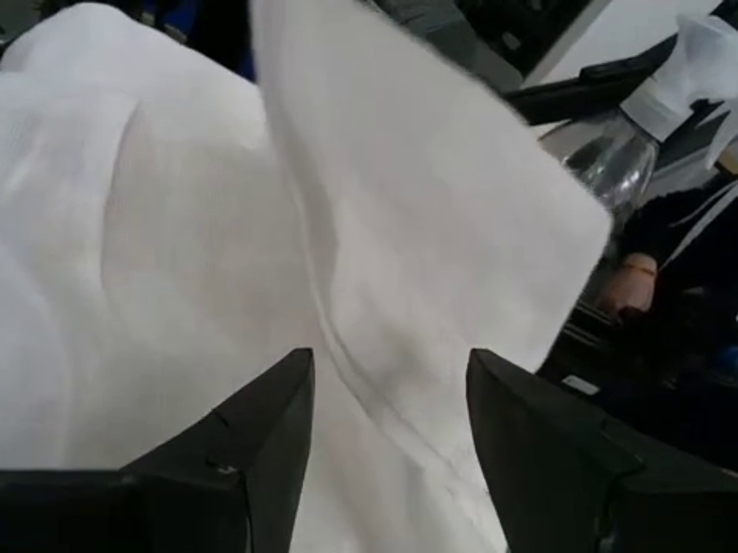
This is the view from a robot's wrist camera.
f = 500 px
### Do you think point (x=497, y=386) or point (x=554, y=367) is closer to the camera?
point (x=497, y=386)

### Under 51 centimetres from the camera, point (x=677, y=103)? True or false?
true

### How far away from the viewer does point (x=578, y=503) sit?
approximately 6.5 centimetres

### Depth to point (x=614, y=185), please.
approximately 31.0 centimetres

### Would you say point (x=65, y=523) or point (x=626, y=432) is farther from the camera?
point (x=626, y=432)

